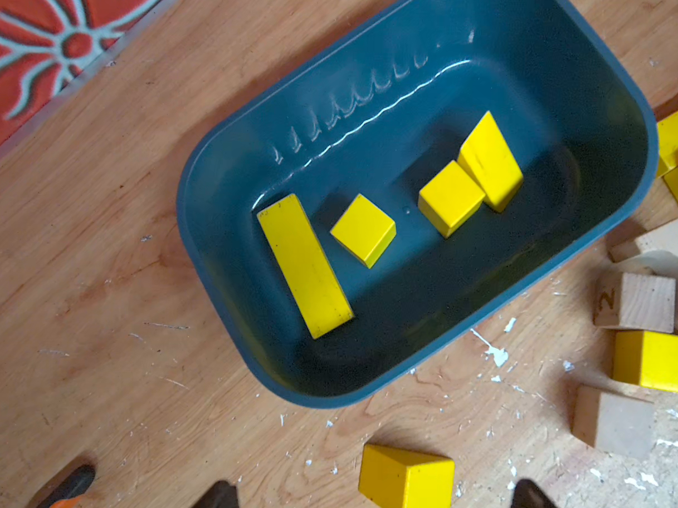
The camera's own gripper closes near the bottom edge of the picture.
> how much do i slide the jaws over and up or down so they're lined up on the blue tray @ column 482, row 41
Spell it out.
Eight centimetres to the right, eleven centimetres up
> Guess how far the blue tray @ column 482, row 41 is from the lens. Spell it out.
Twenty-six centimetres
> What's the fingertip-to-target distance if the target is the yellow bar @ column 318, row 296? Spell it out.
Sixteen centimetres
